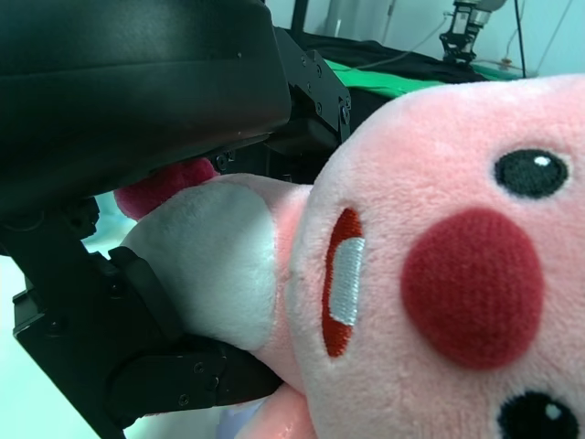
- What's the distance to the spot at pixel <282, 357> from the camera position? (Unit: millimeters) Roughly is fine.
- roughly 86 millimeters
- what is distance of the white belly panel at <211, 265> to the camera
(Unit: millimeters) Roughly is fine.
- roughly 90 millimeters
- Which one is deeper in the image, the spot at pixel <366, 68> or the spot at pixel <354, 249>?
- the spot at pixel <366, 68>
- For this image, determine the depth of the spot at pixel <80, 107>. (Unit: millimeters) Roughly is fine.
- roughly 57 millimeters
